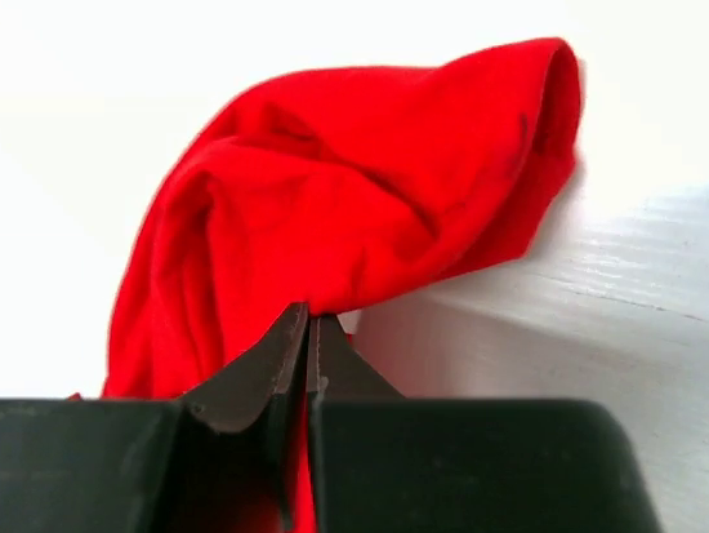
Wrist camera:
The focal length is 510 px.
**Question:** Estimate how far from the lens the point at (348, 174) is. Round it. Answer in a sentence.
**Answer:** The picture puts the point at (348, 174) at a depth of 17 centimetres.

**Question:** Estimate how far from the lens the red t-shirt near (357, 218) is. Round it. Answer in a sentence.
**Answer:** In this image, the depth of the red t-shirt near (357, 218) is roughly 17 centimetres.

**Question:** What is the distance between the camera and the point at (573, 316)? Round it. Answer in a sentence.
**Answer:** The z-distance from the camera to the point at (573, 316) is 17 centimetres.

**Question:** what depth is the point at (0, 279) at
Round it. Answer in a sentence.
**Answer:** Looking through the camera, the point at (0, 279) is about 48 centimetres away.

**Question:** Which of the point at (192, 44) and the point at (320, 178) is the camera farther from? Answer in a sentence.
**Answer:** Measured from the camera, the farther of the point at (192, 44) and the point at (320, 178) is the point at (192, 44).

